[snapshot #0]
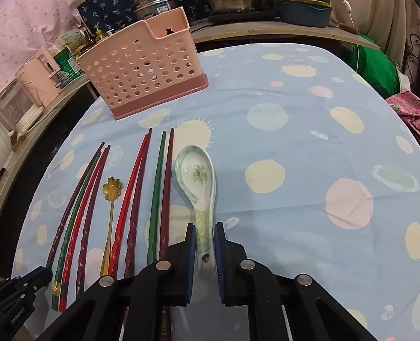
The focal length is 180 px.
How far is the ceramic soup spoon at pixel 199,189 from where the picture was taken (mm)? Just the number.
159
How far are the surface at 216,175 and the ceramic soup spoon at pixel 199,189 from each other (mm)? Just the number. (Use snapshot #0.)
23
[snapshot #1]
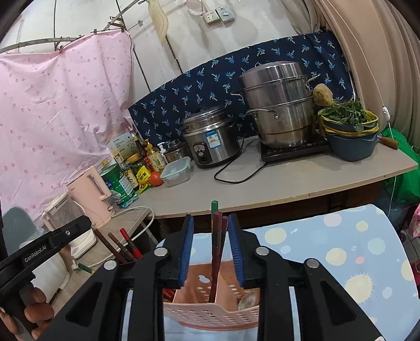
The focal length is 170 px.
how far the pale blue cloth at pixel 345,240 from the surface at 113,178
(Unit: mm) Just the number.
900
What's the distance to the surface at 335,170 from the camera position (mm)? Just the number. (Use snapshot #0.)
140
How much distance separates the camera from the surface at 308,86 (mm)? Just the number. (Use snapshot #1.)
490
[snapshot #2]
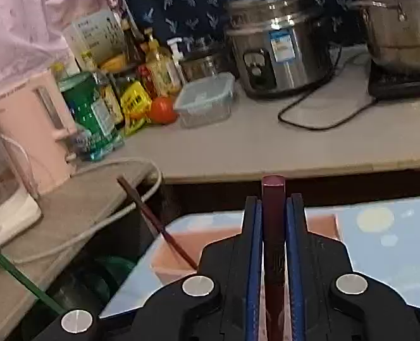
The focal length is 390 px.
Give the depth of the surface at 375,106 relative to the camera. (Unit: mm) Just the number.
762
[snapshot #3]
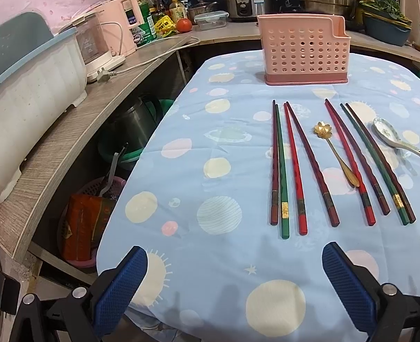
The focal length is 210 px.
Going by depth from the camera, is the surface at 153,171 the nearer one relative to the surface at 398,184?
No
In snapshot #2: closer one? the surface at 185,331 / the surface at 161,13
surface at 185,331
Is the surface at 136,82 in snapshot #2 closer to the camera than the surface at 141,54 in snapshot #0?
No
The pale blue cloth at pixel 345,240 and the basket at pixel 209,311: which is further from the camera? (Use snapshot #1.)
pale blue cloth
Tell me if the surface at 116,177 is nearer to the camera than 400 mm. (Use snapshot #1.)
No
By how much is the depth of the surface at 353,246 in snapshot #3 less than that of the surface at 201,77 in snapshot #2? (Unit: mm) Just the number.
1008
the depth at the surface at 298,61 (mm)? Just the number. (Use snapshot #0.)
294
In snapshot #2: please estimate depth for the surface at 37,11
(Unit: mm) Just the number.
1028
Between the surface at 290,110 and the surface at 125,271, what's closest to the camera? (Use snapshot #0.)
surface at 125,271
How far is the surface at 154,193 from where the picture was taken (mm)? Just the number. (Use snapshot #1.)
796
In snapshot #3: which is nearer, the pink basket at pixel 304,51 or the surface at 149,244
surface at 149,244
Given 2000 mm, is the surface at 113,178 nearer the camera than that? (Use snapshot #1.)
Yes
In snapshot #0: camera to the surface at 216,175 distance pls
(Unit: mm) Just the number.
172
